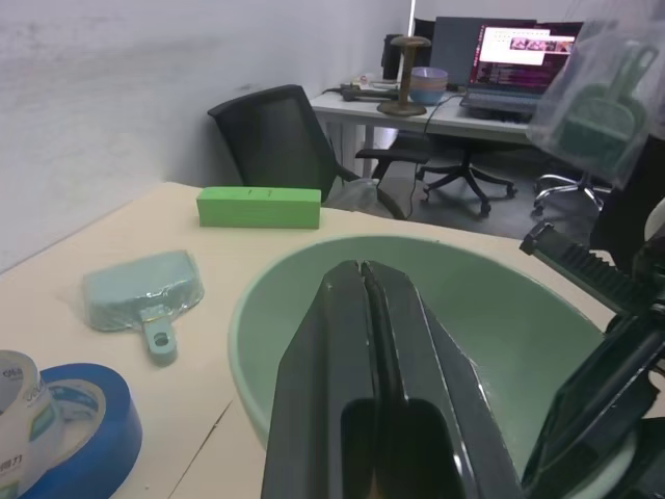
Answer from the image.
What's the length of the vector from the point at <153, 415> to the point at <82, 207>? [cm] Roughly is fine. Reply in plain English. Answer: Straight-line distance, the point at <153, 415> to the point at <82, 207>: 46 cm.
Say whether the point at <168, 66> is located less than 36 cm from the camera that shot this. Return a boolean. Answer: False
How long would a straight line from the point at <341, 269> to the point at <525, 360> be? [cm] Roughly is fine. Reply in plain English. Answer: The point at <341, 269> and the point at <525, 360> are 18 cm apart.
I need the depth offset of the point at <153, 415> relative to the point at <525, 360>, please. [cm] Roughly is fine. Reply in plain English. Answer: Seen from the camera, the point at <153, 415> lies further off than the point at <525, 360> by about 13 cm.
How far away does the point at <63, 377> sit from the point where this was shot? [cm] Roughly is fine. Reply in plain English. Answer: The point at <63, 377> lies at roughly 34 cm from the camera.
